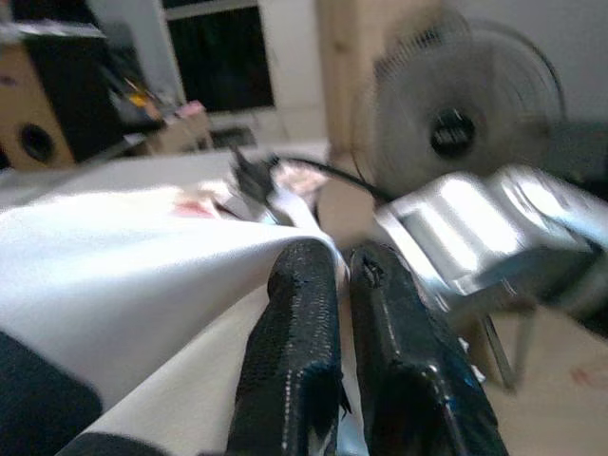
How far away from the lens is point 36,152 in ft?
3.117

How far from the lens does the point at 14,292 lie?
0.305 ft

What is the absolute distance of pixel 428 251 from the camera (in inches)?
5.74

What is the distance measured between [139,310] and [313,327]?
2.05 inches

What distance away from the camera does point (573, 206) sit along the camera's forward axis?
157 millimetres

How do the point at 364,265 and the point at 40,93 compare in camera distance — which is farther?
the point at 40,93

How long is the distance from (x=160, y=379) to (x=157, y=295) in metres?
0.020

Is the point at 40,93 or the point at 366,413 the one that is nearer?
the point at 366,413

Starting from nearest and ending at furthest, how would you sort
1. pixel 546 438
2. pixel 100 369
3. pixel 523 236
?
pixel 100 369, pixel 523 236, pixel 546 438

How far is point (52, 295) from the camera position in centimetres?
9.3

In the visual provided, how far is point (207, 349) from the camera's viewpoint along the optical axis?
0.279 ft

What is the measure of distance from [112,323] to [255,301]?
35 mm

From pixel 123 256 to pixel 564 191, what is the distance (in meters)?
0.170

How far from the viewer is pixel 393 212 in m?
0.157

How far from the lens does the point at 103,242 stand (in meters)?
0.099

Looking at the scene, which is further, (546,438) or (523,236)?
(546,438)

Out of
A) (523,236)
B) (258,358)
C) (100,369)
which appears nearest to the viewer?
(258,358)

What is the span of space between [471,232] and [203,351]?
110 millimetres

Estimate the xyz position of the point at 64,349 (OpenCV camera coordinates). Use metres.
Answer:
(-0.059, 0.029, 0.092)

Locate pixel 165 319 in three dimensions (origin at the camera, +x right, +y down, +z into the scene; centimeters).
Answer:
(-3.5, 2.2, 9.4)

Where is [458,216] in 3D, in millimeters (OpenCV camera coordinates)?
(58, -5, 150)

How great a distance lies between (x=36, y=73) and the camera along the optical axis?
889mm
